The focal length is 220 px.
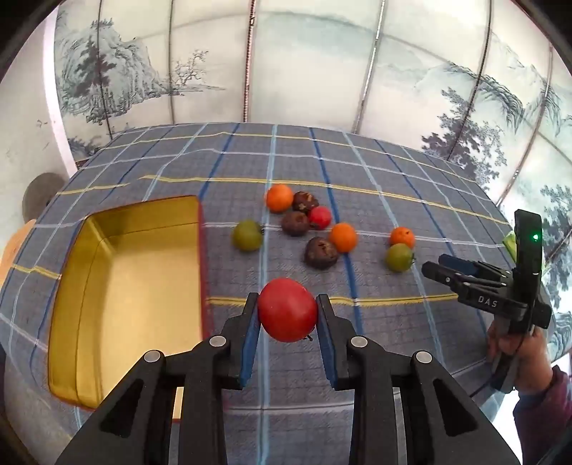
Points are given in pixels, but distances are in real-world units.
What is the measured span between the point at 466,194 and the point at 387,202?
359 millimetres

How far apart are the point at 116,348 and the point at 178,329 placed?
0.256ft

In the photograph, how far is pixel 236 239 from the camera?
0.241 m

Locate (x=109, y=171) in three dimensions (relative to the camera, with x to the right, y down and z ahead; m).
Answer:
(-0.402, -0.161, 0.359)

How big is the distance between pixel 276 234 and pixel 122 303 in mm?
208

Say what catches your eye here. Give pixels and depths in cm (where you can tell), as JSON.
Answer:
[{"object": "gold tray", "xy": [89, 304]}, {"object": "painted landscape screen", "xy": [286, 60], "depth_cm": 63.9}, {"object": "red fruit", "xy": [288, 311], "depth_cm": 10.1}, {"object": "blue-grey plaid cloth", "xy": [357, 172], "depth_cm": 42.0}]

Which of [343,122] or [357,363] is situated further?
[343,122]

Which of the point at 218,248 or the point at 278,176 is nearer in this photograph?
the point at 218,248

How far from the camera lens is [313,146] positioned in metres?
0.480

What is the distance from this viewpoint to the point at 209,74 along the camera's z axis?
721 millimetres

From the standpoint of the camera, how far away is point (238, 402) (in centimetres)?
14.6

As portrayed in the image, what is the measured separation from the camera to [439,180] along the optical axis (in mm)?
483

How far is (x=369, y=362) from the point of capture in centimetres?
6.3

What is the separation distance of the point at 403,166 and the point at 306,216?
14.96 inches

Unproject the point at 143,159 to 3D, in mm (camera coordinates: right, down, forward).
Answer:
(-320, -184, 389)

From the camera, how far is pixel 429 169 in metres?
0.522

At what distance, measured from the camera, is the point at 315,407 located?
146mm

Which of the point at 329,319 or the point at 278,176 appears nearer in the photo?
the point at 329,319
